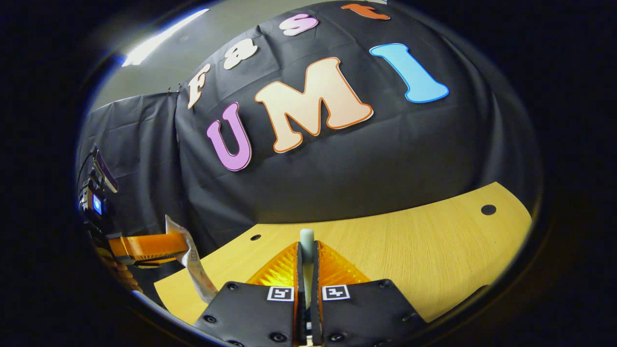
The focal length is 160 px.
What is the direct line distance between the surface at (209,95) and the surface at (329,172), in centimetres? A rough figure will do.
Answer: ~87 cm
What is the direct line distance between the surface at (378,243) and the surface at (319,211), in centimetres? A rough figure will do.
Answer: ~30 cm
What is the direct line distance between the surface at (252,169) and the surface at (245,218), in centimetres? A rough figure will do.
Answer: ~33 cm
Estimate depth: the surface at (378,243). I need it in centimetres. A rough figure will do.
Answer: ~32 cm
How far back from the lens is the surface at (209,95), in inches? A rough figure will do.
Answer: ~27 in
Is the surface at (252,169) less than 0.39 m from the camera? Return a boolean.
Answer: false
